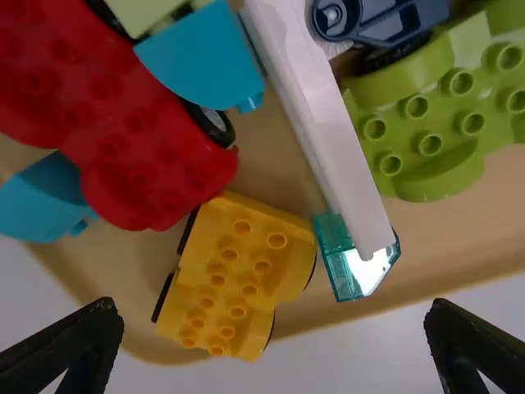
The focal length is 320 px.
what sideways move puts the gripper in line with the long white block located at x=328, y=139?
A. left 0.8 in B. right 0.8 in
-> B
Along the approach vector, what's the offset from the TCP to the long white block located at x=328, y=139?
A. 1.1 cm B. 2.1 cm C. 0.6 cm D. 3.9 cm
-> D
